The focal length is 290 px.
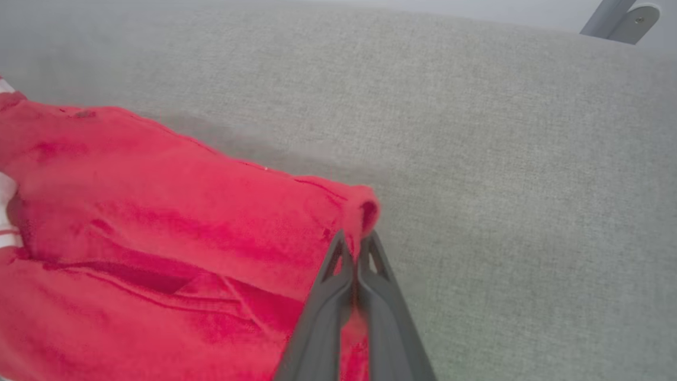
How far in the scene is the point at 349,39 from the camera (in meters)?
0.261

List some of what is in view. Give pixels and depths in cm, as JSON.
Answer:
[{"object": "garment", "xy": [148, 251], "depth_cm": 17.5}]

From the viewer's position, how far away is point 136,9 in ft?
1.058

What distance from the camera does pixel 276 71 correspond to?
0.842ft

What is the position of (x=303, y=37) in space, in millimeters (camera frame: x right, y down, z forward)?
(-32, -143, 269)

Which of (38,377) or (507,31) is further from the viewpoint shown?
(507,31)

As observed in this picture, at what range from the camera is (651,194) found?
0.187 metres

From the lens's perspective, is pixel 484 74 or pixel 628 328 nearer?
pixel 628 328

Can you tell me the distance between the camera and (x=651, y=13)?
35.6 centimetres

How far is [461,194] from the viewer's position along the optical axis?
19.9 centimetres

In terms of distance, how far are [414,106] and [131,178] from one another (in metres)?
0.203

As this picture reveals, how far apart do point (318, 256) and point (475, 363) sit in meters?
0.113

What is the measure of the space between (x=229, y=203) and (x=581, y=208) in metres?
0.226

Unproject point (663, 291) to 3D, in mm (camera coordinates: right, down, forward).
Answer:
(203, 63, 167)

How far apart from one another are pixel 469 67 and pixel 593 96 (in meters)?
0.098

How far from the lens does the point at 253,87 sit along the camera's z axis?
254 millimetres

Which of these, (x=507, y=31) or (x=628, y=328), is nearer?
(x=628, y=328)

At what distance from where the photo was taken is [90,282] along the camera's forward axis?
0.572ft
